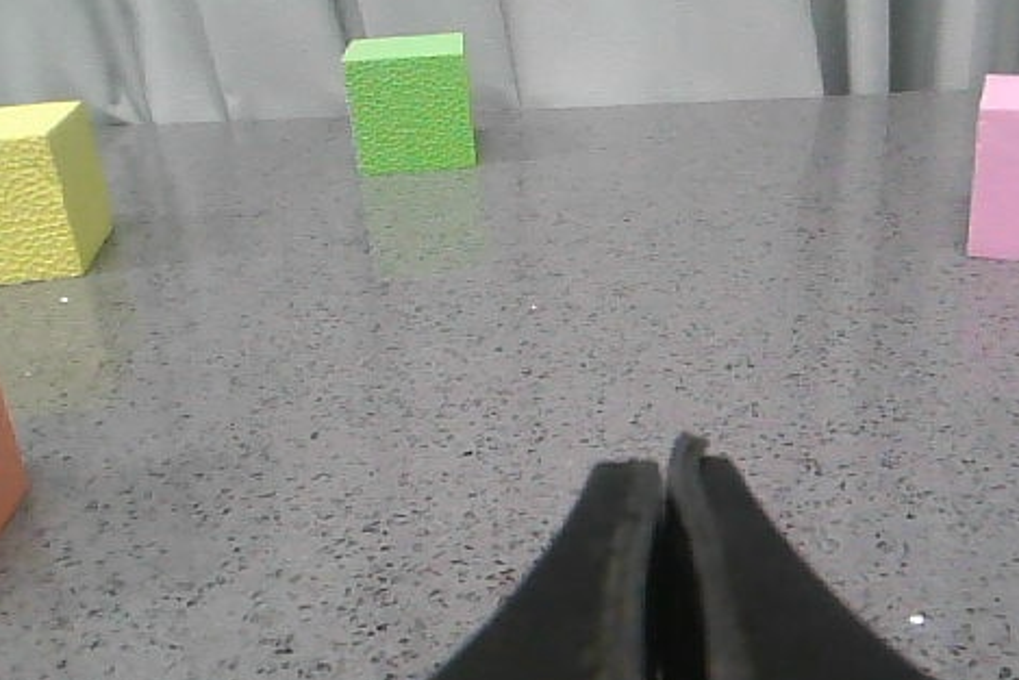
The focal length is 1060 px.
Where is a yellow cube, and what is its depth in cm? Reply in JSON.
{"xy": [29, 194], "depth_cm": 42.4}
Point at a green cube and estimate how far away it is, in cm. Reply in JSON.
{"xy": [413, 103], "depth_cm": 54.7}
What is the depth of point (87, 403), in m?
0.341
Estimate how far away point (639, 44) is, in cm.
67.8
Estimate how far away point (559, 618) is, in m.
0.082
